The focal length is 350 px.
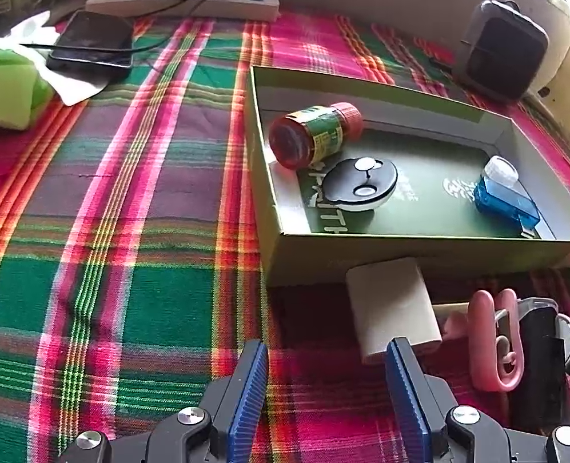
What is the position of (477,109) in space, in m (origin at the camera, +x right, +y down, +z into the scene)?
(0.162, -0.109, 0.259)

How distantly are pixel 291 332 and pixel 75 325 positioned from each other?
0.093 m

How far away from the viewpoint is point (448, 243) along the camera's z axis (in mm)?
146

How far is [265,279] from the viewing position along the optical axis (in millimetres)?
150

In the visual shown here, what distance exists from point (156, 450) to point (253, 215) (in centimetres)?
12.9

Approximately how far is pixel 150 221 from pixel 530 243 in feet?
0.661

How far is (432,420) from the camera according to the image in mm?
70

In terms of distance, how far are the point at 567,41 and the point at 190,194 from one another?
2.364ft

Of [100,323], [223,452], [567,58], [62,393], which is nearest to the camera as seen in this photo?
[223,452]

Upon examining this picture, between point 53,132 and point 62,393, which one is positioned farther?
point 53,132

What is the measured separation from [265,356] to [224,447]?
0.145 ft

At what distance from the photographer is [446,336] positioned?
148mm

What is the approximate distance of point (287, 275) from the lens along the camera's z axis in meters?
0.146

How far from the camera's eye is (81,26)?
26.1cm

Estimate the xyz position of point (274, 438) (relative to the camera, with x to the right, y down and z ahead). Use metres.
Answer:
(-0.005, 0.074, 0.112)

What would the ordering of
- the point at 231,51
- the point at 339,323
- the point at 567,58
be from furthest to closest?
the point at 567,58 → the point at 231,51 → the point at 339,323

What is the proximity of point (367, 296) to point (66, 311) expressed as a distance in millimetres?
128

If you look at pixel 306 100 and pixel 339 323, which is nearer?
pixel 339 323

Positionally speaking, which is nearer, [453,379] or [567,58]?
[453,379]

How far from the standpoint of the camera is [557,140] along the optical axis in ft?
1.312

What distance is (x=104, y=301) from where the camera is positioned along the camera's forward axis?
134 mm

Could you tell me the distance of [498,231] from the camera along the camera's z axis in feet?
0.692

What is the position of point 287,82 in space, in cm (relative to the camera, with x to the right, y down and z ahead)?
(0.0, -10.3, 22.7)
